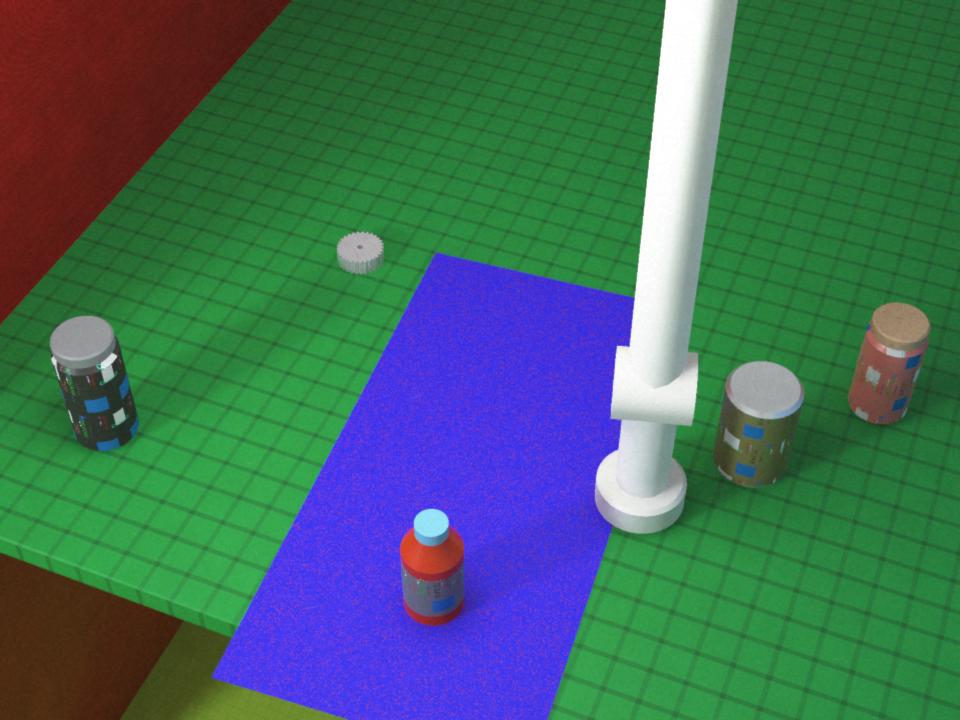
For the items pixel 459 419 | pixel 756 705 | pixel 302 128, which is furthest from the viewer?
pixel 302 128

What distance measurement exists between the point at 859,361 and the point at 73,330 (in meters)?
0.772

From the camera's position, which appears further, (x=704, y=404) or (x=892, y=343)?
(x=704, y=404)

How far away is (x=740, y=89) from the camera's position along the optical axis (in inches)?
74.20

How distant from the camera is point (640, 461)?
4.397ft

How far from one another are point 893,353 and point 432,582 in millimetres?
506

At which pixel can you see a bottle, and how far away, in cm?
(432, 569), 126.1 cm

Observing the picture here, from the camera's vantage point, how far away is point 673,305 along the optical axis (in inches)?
47.48

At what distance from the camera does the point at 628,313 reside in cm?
159.9

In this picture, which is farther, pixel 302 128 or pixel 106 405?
pixel 302 128

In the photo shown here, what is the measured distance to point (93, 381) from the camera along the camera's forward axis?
54.51 inches

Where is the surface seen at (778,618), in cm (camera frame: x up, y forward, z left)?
(-23.6, 132.8, -27.2)

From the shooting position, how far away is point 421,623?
1.322 m

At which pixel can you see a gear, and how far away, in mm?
(360, 253), 1640 mm

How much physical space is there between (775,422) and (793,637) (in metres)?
0.197

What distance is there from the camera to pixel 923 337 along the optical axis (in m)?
1.403

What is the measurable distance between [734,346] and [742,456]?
0.199m

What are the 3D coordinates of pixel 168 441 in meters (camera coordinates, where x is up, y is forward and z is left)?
(-0.082, 1.472, 0.315)

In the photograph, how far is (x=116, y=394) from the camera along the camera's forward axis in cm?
141.4
